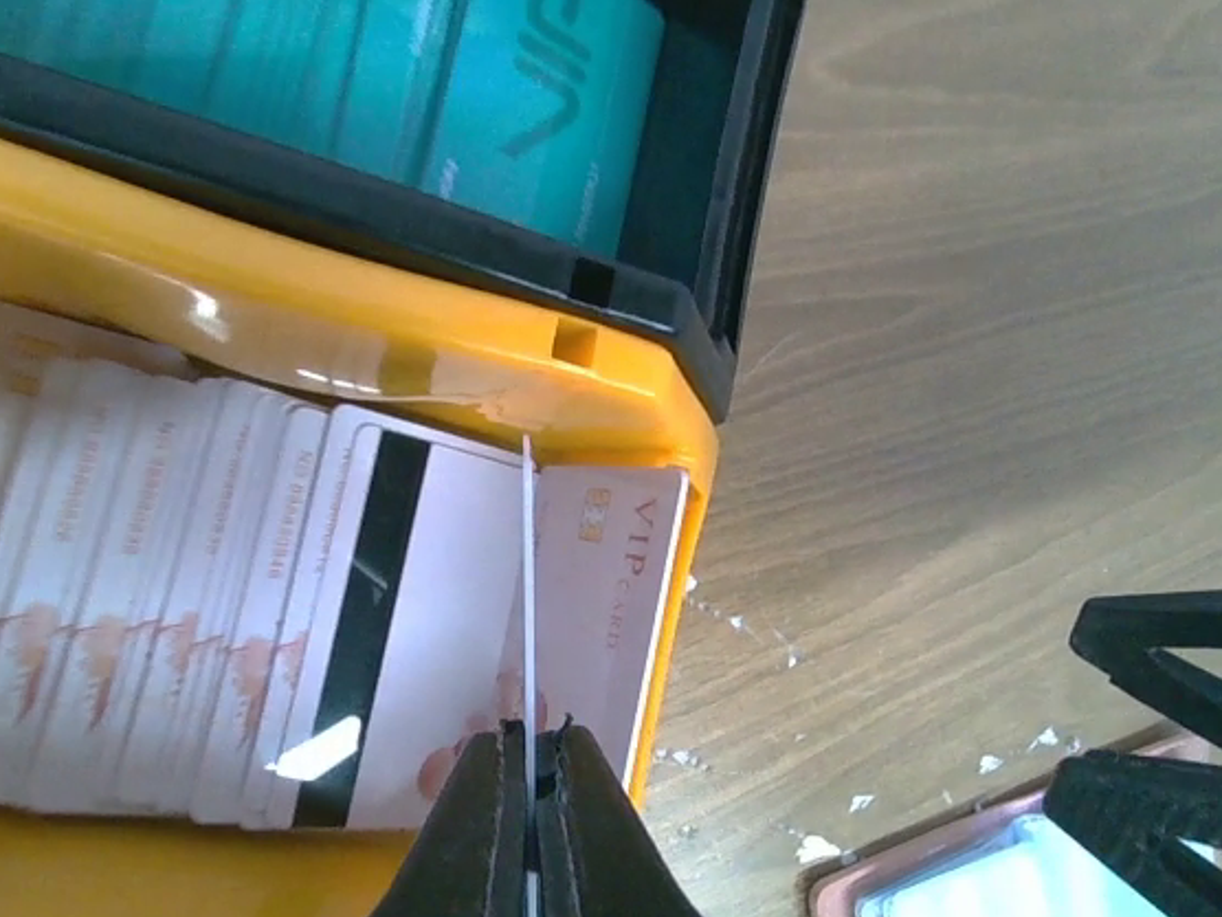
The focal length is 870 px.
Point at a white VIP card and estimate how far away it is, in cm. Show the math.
Position in the image: (216, 801)
Edge pixels: (213, 823), (302, 408)
Apparent span = sqrt((302 - 213)^2 + (823 - 408)^2) = 424 px
True span ≈ 8.6 cm
Distance = focal length * true span / apparent span = 870 * 8.6 / 424 = 17.6 cm
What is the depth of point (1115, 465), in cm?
28.3
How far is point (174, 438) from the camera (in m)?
0.171
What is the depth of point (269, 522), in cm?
17.7
